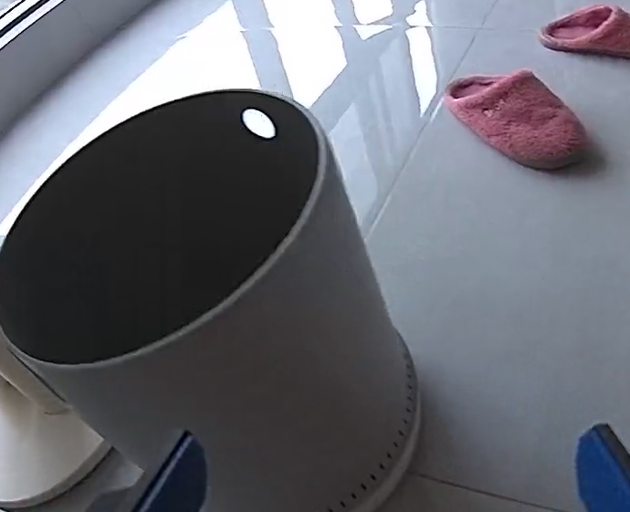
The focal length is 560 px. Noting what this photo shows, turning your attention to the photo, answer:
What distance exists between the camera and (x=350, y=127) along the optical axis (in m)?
0.808

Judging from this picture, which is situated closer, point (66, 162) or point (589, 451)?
point (589, 451)

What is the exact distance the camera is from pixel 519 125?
2.125 feet

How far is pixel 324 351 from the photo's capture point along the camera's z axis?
11.82 inches

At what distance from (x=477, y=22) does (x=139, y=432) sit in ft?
3.081

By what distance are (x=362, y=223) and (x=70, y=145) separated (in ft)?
2.306

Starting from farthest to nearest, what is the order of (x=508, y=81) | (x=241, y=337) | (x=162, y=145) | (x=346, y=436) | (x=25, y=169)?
(x=25, y=169) > (x=508, y=81) > (x=162, y=145) > (x=346, y=436) > (x=241, y=337)

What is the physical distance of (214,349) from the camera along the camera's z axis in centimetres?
24.4

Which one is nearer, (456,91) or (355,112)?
(456,91)

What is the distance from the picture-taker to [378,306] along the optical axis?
0.367 meters

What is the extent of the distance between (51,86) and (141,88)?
42.0 centimetres

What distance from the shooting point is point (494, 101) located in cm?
67.1

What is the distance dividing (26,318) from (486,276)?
433mm

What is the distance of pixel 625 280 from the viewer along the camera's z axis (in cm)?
50.9

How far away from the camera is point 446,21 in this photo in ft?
3.212

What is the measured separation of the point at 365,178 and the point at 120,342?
394mm

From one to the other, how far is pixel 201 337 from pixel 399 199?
47.6 cm

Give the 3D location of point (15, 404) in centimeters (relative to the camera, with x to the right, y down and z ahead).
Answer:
(-36.8, 17.0, 59.2)

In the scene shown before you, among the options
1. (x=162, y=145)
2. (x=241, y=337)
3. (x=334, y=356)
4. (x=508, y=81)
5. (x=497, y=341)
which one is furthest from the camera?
(x=508, y=81)

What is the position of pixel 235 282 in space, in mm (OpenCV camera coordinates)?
(-75, 24, 526)

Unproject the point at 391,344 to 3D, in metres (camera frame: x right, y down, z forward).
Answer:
(0.055, 0.064, 0.402)

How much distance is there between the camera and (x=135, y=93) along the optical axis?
1.121 metres

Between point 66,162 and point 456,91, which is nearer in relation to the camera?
point 66,162
